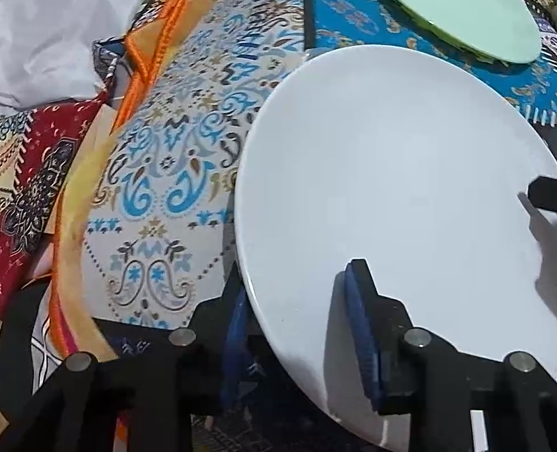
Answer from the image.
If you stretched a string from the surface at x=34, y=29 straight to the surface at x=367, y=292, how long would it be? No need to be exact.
20 in.
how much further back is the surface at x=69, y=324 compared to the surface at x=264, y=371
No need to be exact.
2 in.
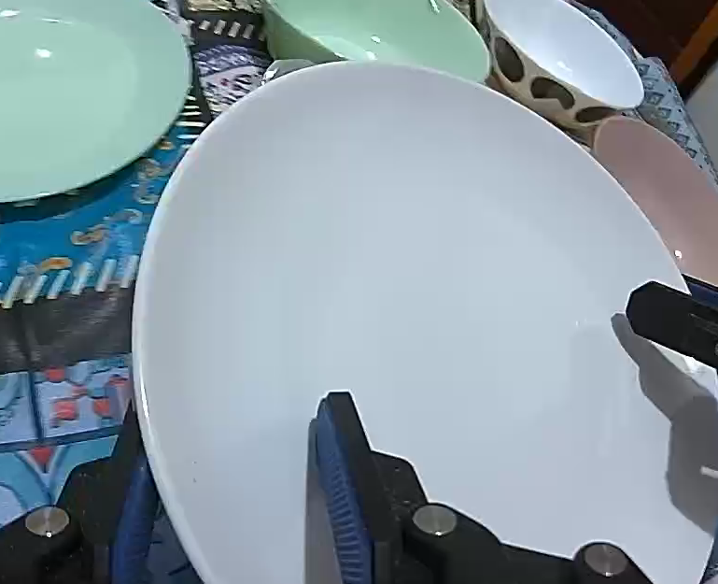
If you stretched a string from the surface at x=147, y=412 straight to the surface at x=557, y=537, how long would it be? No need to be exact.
4 in.
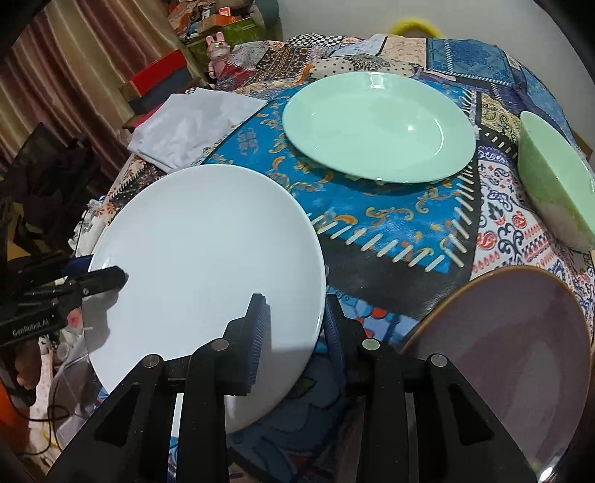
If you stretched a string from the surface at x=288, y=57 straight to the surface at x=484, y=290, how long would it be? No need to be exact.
37 in.
